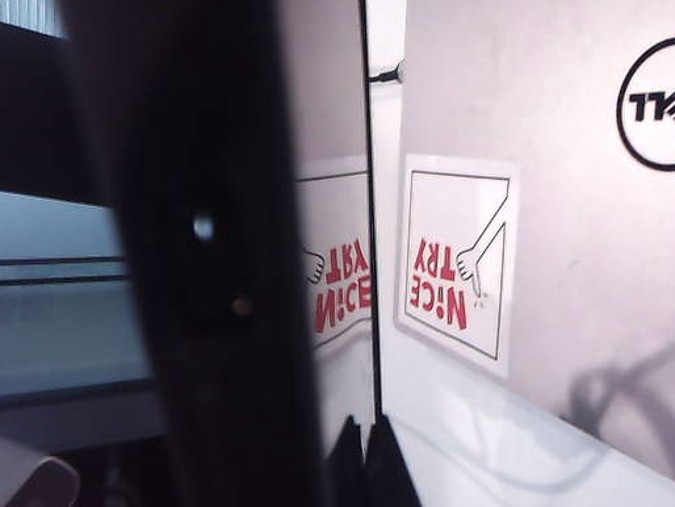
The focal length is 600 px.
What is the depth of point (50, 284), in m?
3.18
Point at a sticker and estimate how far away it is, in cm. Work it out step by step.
Position in the image: (458, 200)
Edge pixels: (451, 350), (463, 159)
Apparent span = sqrt((463 - 451)**2 + (350 - 159)**2) = 191 px
Actual span ~ 9.0 cm
Depth = focal length * actual span / apparent span = 600 * 9.0 / 191 = 28.3 cm
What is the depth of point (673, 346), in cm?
18.0
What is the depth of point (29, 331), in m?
2.96
